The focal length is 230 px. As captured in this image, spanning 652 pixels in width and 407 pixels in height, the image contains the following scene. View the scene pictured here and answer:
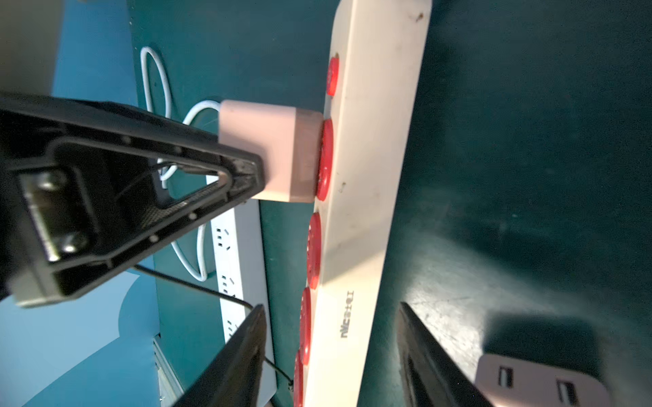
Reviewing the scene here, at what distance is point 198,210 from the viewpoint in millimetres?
98

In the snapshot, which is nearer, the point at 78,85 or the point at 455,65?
the point at 455,65

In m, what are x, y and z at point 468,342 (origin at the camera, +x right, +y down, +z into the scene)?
(0.071, 0.068, 0.113)

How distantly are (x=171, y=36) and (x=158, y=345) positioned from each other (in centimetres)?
61.9

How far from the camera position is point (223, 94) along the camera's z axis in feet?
0.743

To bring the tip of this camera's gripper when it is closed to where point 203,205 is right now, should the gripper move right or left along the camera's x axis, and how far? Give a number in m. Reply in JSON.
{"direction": "left", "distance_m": 0.052}

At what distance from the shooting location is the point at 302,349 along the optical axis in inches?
4.38

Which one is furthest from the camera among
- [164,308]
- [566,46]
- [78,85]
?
[164,308]

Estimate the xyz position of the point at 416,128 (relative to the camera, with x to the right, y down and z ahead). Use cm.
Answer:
(4.7, -3.1, 11.7)

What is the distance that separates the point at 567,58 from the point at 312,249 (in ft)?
0.380

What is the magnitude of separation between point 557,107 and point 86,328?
0.737m

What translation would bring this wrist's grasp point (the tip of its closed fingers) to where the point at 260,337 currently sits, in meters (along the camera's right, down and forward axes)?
(-0.027, 0.004, -0.002)

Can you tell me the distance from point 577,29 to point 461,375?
115 millimetres

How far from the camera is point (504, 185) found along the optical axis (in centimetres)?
9.8

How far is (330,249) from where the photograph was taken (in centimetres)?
9.0

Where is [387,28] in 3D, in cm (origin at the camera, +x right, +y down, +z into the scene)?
(2.1, -5.1, 7.6)

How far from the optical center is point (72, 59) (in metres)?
0.364

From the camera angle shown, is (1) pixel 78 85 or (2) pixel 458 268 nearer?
(2) pixel 458 268

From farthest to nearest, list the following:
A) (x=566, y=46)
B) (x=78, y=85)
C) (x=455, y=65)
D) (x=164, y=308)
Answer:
(x=164, y=308) > (x=78, y=85) > (x=455, y=65) > (x=566, y=46)

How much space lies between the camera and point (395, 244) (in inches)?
5.17

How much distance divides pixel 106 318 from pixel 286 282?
1.775 feet

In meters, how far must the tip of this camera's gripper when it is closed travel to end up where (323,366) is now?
0.024

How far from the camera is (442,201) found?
0.373 ft

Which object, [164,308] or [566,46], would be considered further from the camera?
[164,308]

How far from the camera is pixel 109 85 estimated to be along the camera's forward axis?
1.314 ft

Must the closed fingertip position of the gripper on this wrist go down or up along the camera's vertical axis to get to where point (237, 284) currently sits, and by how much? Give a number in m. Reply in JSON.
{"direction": "down", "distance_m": 0.021}

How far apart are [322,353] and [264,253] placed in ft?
0.410
